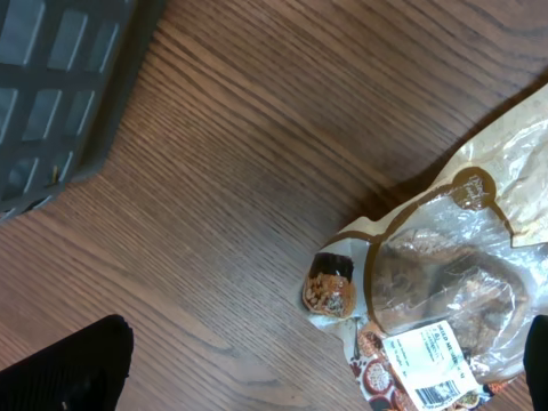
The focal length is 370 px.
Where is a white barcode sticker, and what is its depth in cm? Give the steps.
Position in the image: (430, 367)
Edge pixels: (400, 380), (461, 350)
Size in pixels = sqrt((461 - 400)^2 + (380 - 350)^2) = 68 px
Actual size ≈ 3.9 cm
Depth = focal length * actual size / size in pixels = 370 * 3.9 / 68 = 21.2 cm
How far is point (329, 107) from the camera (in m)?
0.219
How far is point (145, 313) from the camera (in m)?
0.277
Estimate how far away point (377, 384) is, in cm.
22.1
